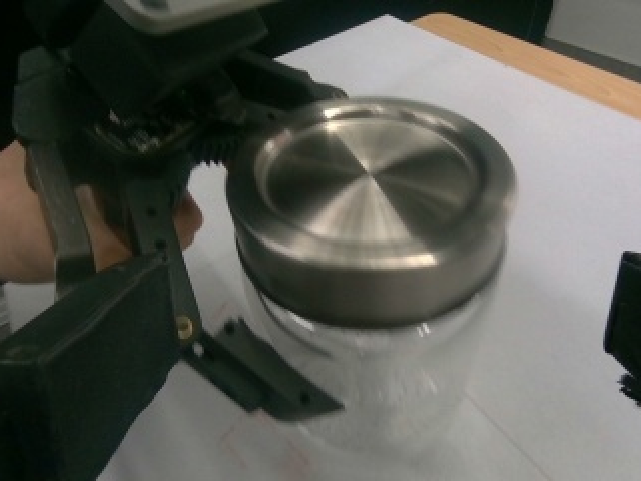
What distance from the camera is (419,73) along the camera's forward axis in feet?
1.512

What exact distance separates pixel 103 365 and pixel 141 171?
0.337ft

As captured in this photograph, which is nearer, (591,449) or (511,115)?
(591,449)

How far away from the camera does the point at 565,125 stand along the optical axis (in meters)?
0.374

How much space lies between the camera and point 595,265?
271 millimetres

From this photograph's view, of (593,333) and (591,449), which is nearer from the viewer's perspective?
(591,449)

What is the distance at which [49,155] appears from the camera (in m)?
0.150

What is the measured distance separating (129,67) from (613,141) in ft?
1.232

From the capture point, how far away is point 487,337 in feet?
0.814

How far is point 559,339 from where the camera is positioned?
241 millimetres

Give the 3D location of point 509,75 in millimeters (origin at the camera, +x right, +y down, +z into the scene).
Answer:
(198, -173, 440)

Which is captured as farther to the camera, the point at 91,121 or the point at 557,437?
the point at 557,437

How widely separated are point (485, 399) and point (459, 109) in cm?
28.3

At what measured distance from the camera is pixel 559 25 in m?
1.626

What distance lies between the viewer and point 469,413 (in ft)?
0.725

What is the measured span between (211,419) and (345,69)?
15.22 inches

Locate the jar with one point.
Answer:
(377,391)

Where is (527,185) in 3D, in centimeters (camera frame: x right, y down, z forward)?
(16.2, -4.3, 32.8)

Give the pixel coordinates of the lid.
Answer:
(373,201)
